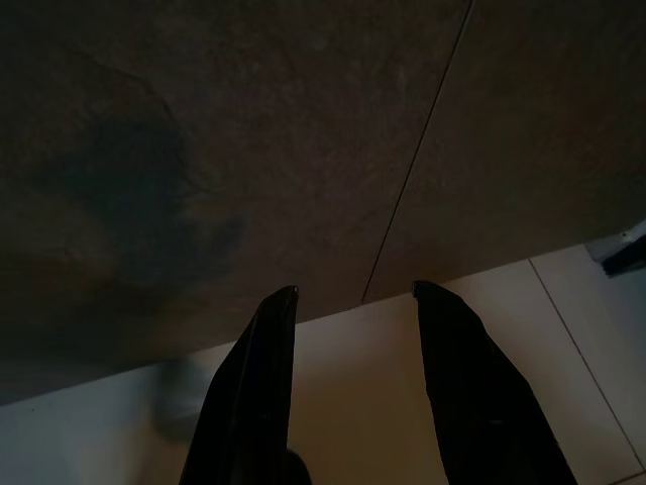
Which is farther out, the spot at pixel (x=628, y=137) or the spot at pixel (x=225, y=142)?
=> Looks like the spot at pixel (x=628, y=137).
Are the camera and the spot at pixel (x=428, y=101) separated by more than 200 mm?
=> Yes.
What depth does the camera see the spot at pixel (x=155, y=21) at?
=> 171 mm from the camera.
